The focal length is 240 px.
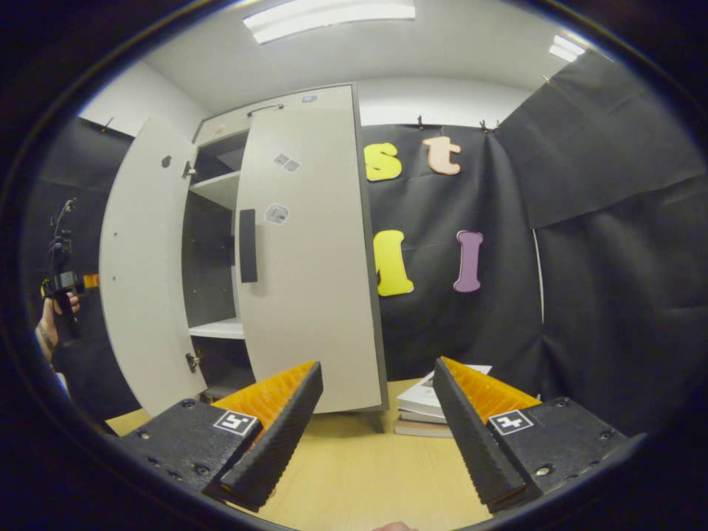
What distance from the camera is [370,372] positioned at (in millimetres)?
435

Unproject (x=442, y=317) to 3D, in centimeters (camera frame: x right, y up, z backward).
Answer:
(36.5, -24.6, -91.2)

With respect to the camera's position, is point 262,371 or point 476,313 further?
point 476,313

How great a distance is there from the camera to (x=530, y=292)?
0.82 meters

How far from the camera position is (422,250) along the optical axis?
2.992 feet

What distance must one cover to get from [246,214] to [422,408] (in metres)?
0.69

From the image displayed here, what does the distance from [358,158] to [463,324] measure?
0.84 m

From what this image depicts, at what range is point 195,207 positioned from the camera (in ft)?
1.90

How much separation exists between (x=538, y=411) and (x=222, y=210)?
91.5 cm

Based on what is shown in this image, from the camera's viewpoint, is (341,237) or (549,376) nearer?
(341,237)

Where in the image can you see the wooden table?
(358, 464)

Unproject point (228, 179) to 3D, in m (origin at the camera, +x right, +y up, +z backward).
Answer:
(-0.343, 0.263, -0.538)

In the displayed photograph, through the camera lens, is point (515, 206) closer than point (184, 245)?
No

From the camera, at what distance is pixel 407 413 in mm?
546

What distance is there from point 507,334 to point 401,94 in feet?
5.46

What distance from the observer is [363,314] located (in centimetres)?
43.1

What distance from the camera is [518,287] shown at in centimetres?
84.3

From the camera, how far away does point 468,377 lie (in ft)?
0.34
